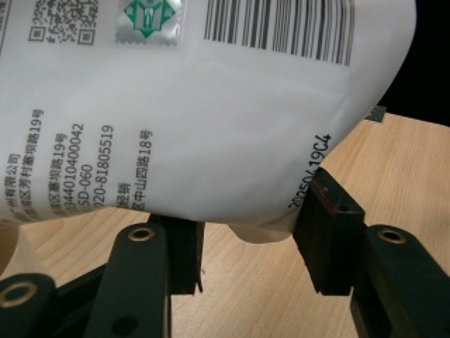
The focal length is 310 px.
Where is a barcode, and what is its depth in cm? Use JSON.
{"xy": [304, 28], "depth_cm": 6.4}
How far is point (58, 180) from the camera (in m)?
0.064
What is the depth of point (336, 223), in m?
0.071
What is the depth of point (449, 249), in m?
0.210
